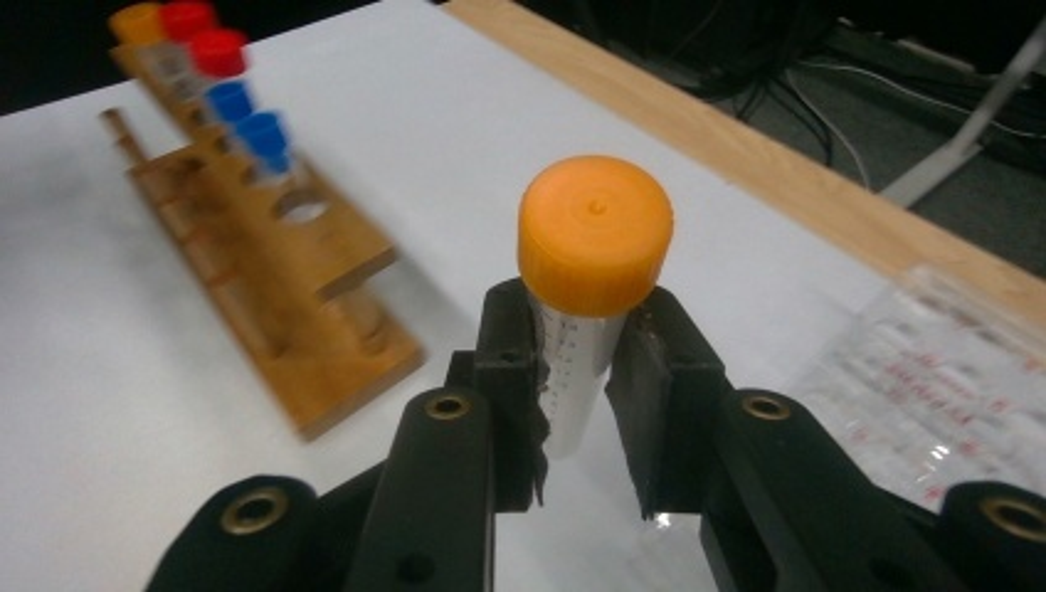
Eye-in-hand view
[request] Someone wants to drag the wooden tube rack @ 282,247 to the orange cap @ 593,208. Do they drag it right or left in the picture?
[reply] Right
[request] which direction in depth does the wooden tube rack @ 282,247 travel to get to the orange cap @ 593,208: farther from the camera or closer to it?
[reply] Closer
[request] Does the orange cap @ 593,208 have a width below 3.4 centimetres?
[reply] Yes
